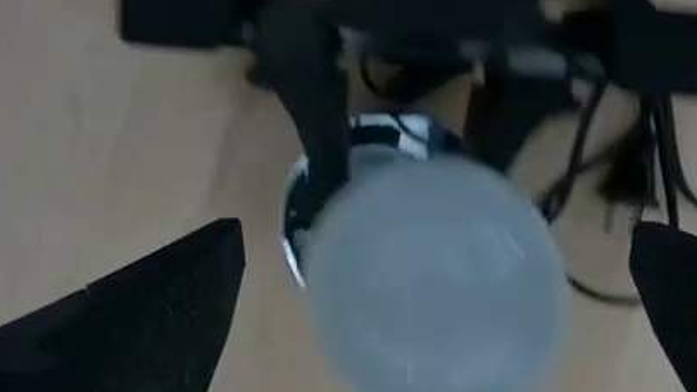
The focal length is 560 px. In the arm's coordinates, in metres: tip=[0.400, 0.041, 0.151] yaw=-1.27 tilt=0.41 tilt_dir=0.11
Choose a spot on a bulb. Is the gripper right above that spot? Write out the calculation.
Bulb: at (430, 297)
Spot straight below the gripper: (424, 230)
Gap right in the picture ≈ 0.002 m
Gap up in the picture ≈ -0.015 m
Picture right, in the arm's axes = (cos(yaw), sin(yaw)) = (cos(-1.27), sin(-1.27)) = (0.296, -0.955)
Picture up, in the arm's axes = (-sin(yaw), cos(yaw)) = (0.955, 0.296)
Move = gap right × picture right + gap up × picture up = 0.002 × (0.296, -0.955) + (-0.015) × (0.955, 0.296) = (-0.014, -0.006) m
New position = tip + move = (0.400, 0.041) + (-0.014, -0.006) = (0.386, 0.035) m
Length of the move = √((-0.014)² + (-0.006)²) = 0.015 m
Lined up (within 0.02 m)? 0.015 < 0.02, so yes
